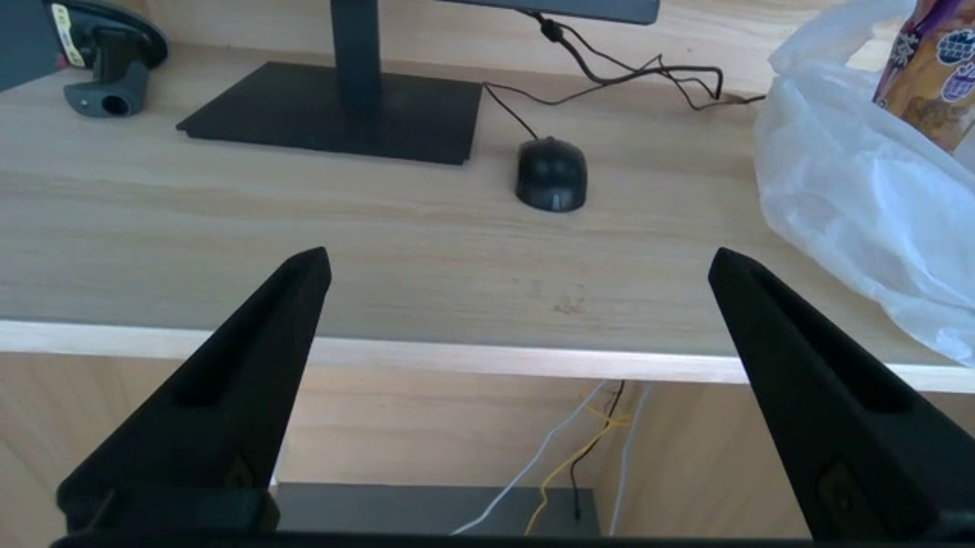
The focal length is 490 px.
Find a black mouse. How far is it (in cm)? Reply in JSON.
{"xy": [550, 189], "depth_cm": 32.5}
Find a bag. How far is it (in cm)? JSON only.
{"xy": [869, 192], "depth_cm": 25.5}
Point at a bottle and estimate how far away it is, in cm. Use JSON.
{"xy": [925, 89], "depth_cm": 30.5}
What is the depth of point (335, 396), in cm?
88.2
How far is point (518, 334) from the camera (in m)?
0.228
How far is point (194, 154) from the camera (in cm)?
32.9
